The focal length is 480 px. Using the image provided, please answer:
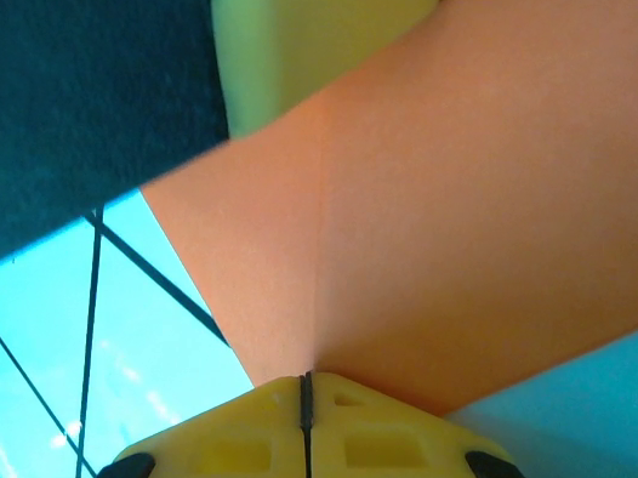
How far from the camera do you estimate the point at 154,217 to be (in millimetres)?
121

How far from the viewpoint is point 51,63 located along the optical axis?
0.124 ft

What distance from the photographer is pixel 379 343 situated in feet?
0.281

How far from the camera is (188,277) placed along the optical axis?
117 millimetres

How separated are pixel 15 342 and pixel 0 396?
0.169ft

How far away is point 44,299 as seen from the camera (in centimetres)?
17.6

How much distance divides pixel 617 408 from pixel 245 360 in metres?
0.071

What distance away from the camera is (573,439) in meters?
0.069

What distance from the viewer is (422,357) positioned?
81mm

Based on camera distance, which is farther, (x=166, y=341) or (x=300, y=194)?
(x=166, y=341)

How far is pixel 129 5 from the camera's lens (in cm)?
3.8

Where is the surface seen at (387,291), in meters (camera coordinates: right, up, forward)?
(0.012, -0.009, 0.083)

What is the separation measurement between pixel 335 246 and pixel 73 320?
0.392 ft

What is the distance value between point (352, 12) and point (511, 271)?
0.137 feet

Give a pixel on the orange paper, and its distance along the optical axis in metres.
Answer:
[468,199], 0.071 metres

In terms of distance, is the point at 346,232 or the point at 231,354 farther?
the point at 231,354

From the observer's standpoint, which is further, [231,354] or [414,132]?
[231,354]

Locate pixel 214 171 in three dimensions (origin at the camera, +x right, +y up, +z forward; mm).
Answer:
(-23, 15, 103)
